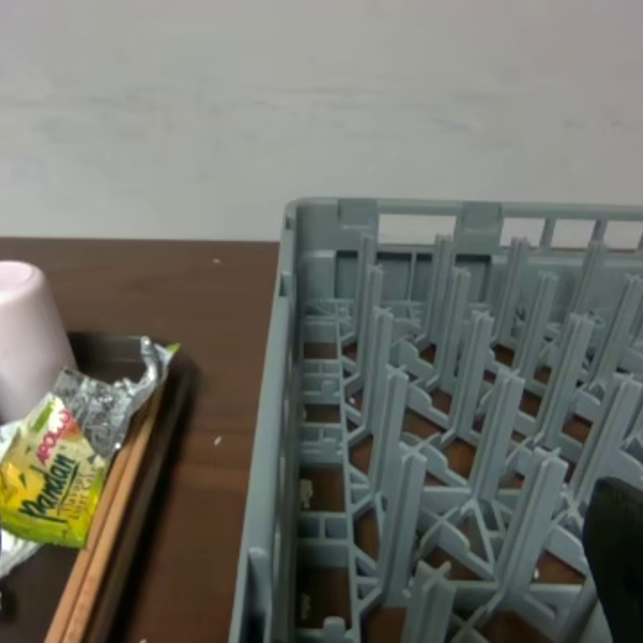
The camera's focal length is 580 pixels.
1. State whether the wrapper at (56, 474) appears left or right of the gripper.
Left for the wrapper at (56, 474).
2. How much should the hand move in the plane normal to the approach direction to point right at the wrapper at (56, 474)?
Move 4.9 inches left and 5.0 inches down.
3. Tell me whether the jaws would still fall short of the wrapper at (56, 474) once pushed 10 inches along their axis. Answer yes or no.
no
